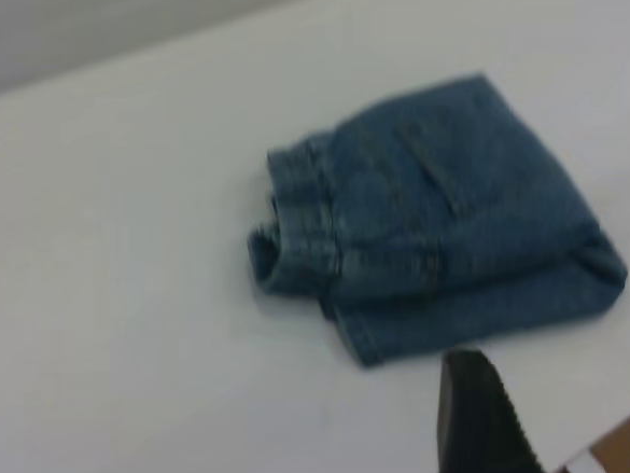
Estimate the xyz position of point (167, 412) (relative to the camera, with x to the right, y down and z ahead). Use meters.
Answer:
(-0.103, 0.123, 0.461)

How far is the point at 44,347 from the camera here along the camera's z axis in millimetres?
490

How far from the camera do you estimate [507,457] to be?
87 millimetres

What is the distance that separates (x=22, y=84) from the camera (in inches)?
26.45

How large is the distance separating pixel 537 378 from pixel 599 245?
0.122 metres

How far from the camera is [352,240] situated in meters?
0.498

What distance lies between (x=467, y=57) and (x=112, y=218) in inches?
16.21

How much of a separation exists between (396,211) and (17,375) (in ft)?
0.995

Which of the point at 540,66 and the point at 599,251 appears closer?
the point at 599,251

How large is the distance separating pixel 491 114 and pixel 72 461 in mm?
441

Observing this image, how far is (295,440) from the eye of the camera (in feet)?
1.480

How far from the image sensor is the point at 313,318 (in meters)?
0.506

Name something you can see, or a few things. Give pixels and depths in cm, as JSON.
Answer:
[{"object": "pants", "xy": [434, 210], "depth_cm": 51.7}]

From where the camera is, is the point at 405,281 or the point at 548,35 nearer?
the point at 405,281

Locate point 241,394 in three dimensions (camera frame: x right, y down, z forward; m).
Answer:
(-0.052, 0.113, 0.471)

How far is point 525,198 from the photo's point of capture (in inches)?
20.64

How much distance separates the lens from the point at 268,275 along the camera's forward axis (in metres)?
0.515
